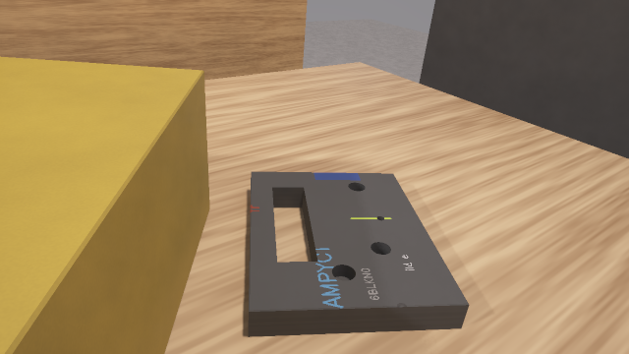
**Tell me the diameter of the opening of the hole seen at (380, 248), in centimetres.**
Approx. 1.1 cm

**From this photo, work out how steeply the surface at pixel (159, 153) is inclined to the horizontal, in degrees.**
Approx. 90 degrees

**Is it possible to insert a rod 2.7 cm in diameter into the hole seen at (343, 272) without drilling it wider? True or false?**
False

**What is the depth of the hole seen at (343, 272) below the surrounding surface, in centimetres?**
Approx. 0.8 cm

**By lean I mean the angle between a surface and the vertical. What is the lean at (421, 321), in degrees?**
Approx. 0 degrees

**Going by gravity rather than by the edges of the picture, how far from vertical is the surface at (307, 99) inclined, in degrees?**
Approx. 90 degrees

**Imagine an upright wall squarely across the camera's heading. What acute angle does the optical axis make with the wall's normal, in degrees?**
Approx. 28 degrees

